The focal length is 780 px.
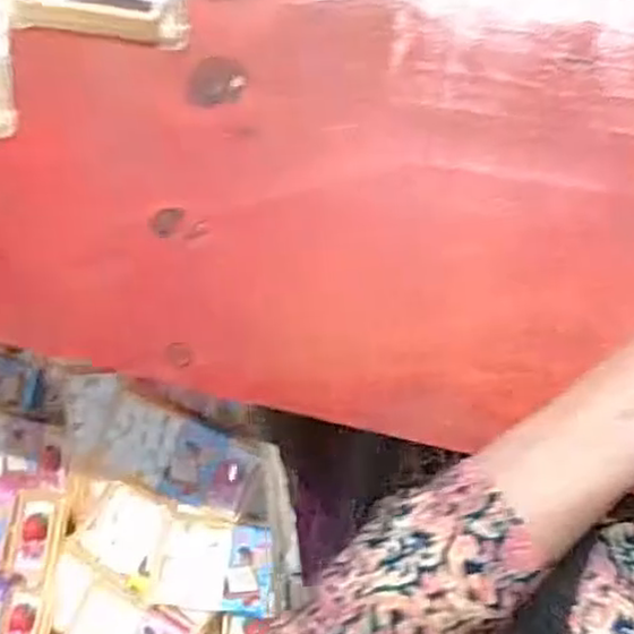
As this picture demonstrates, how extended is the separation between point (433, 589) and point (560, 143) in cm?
17.9

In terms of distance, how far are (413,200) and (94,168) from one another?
14.1 cm

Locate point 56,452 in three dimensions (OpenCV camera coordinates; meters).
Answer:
(-0.226, 0.121, 0.706)

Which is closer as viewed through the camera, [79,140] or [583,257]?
[583,257]

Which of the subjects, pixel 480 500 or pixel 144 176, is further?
pixel 144 176

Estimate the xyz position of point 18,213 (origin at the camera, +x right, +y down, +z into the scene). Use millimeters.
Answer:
(-133, -46, 370)

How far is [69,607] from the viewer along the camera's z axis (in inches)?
27.02

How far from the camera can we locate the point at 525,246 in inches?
12.30

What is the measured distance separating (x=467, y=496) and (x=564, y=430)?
0.041m

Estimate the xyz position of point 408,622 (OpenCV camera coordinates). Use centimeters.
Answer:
(3.2, 10.4, 25.9)

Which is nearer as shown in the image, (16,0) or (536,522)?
(536,522)

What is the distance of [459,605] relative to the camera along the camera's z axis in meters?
0.259

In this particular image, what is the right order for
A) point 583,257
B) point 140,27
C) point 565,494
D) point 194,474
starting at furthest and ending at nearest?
1. point 194,474
2. point 140,27
3. point 583,257
4. point 565,494

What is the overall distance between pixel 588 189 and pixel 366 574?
17.2 cm

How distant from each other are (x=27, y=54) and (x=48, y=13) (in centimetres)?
2.0

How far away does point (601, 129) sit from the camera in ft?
1.003

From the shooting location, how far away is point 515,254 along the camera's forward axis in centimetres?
31.4

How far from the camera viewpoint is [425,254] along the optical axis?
1.068 feet

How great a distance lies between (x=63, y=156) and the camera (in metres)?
0.362

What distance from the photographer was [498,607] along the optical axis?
0.858 ft

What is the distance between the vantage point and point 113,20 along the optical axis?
34.1cm

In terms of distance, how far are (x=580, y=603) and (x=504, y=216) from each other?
0.162 meters

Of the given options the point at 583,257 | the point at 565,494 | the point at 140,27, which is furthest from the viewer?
the point at 140,27
